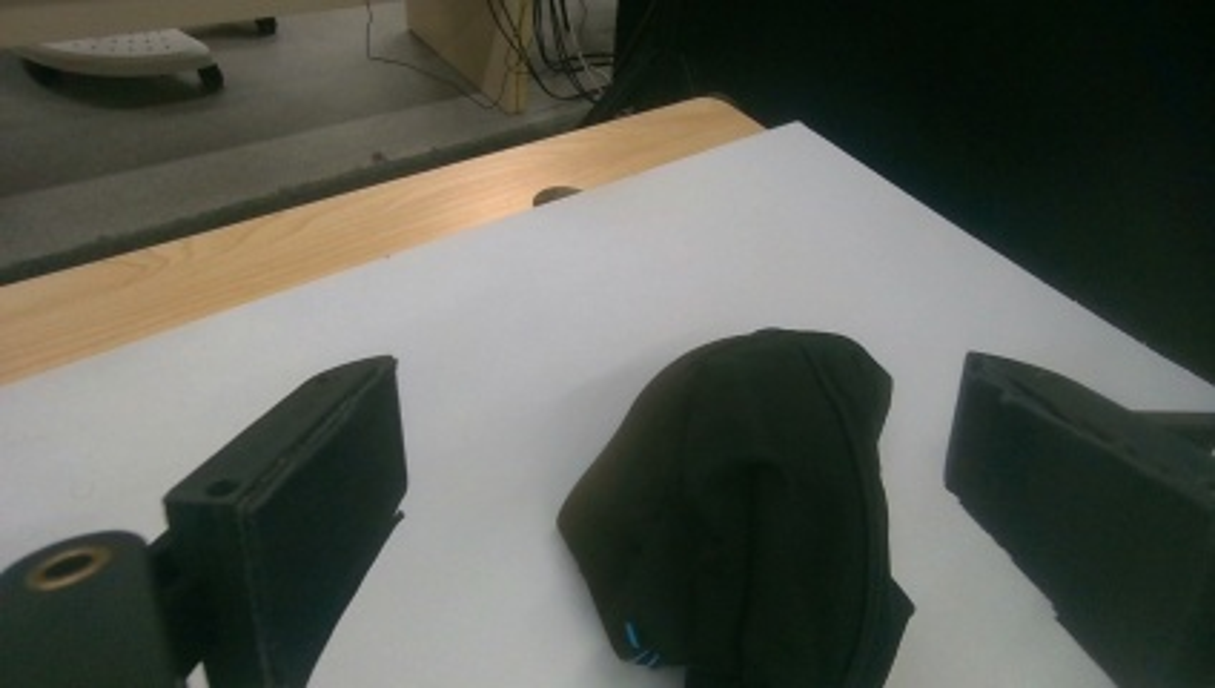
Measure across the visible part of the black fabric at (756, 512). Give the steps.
True span ≈ 12.7 cm
Opposite edges: (563, 530), (882, 501)
Span in the image = √((882 − 563)² + (530 − 501)²) = 320 px
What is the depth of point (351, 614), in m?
0.241
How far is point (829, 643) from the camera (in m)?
0.190
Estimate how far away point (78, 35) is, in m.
1.022
